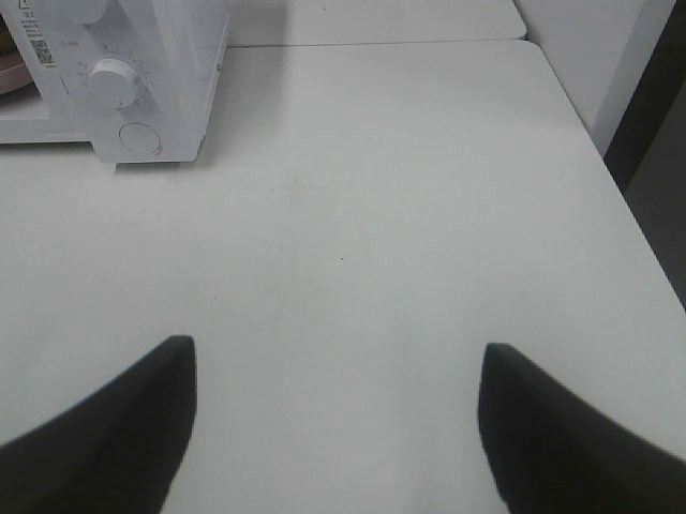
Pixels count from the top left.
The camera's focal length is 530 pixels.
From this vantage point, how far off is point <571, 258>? 0.441 m
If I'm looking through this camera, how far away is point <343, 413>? 0.357 m
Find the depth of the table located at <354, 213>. 0.481 m
